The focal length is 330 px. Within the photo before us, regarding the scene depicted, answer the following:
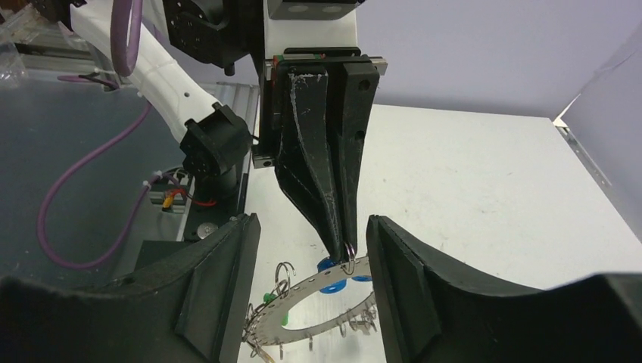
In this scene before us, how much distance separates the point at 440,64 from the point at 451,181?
262mm

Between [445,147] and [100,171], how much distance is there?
64.1 centimetres

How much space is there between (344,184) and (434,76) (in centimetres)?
61.1

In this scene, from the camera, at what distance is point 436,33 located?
64.3 centimetres

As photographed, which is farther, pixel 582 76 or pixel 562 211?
pixel 582 76

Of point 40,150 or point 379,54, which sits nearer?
point 40,150

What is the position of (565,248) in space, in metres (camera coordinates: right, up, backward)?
(0.420, -0.115, -0.554)

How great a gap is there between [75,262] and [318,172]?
41.4 centimetres

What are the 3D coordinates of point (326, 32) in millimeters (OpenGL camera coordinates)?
(5, 86, -191)

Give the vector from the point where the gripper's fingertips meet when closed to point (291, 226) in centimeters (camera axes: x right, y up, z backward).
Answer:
(-3.9, -5.3, -36.4)

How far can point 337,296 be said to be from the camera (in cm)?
44.8

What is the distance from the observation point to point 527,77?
0.730 metres

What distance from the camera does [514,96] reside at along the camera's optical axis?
76.9 centimetres

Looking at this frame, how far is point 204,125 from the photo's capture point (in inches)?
16.30

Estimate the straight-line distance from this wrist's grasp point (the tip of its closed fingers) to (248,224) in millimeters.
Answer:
29

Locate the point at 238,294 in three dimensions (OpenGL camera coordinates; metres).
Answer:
(-0.029, -0.041, -0.117)

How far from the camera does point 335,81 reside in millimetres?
195

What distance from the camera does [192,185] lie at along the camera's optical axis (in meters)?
0.528

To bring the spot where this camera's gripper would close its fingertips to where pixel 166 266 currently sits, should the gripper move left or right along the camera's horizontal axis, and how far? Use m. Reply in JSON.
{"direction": "left", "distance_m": 0.037}

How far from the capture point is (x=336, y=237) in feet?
0.688

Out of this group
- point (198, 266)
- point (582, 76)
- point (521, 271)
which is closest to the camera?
point (198, 266)

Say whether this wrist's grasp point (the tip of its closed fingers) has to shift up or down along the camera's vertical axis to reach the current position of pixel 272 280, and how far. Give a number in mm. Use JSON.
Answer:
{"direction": "down", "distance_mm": 119}

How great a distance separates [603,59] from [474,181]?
41.3 cm

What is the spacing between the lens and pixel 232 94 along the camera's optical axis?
70.2 cm

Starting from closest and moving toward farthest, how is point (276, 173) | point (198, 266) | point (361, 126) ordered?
point (198, 266)
point (361, 126)
point (276, 173)

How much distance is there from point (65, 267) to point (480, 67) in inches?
32.37

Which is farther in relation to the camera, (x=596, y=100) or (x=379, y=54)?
(x=596, y=100)
